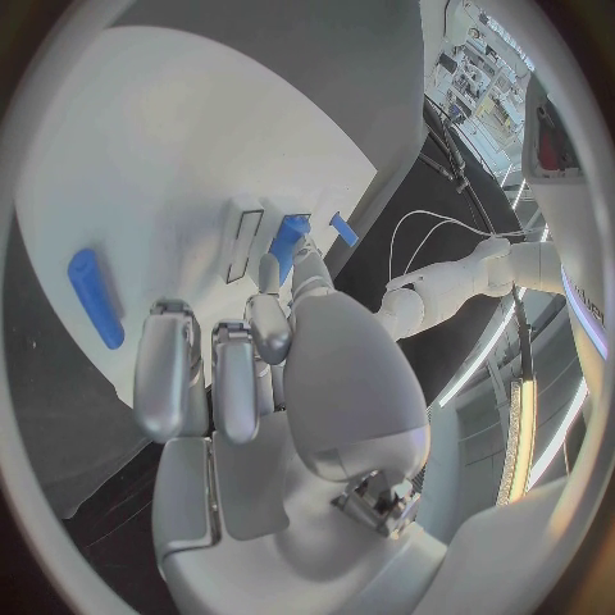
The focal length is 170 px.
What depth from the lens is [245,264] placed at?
133 mm

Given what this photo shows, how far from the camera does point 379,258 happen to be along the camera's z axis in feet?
2.118

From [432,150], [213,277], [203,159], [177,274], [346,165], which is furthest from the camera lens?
[432,150]

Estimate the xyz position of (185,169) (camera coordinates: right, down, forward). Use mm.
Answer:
(-55, -52, 60)

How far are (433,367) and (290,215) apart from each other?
0.944m

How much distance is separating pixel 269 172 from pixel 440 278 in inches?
14.71

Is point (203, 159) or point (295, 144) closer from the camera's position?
point (203, 159)

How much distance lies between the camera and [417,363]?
2.443ft

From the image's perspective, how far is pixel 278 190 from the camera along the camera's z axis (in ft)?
0.402

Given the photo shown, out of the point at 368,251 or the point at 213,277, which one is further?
the point at 368,251

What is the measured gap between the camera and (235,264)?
123 millimetres

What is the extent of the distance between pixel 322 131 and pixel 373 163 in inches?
6.40

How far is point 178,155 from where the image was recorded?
0.176 feet

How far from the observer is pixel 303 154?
0.371 feet

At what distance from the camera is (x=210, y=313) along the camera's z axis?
15.7cm

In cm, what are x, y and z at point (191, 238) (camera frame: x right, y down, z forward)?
(-6.7, -3.3, 9.0)

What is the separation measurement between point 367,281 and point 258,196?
2.157 feet

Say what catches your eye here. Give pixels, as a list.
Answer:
- white board [153, 168]
- blue bar [98, 296]
